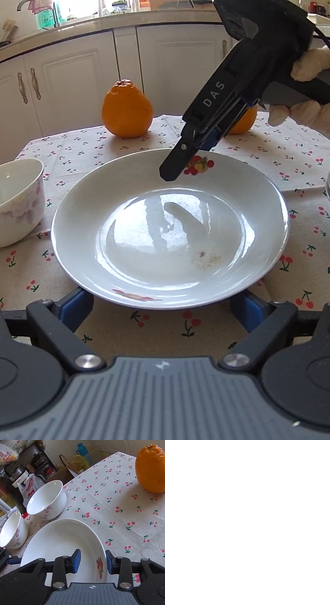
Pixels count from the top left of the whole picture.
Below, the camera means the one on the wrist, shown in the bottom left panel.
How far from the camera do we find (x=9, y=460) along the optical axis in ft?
2.950

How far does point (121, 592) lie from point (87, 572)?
9.4 centimetres

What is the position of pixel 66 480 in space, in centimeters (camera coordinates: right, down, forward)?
(-15.9, -41.0, 105.5)

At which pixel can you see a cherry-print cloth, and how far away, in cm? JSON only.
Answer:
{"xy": [127, 513], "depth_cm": 19.5}

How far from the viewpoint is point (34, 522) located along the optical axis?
1.039ft

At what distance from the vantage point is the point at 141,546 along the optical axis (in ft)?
0.501

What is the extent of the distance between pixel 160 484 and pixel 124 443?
1.133 metres

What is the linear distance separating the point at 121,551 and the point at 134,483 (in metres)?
0.156

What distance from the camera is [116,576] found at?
0.140 m

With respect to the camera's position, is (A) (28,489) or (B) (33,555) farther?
(A) (28,489)

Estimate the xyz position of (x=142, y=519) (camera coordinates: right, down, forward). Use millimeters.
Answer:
(102, -5, 175)

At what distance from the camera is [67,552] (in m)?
0.174

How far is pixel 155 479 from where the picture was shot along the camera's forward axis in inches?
5.92

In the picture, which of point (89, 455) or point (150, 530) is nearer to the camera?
point (150, 530)

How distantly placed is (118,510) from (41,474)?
1527 millimetres

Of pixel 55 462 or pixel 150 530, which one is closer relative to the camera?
pixel 150 530

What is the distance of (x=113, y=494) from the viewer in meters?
0.234

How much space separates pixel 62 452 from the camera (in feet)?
4.803
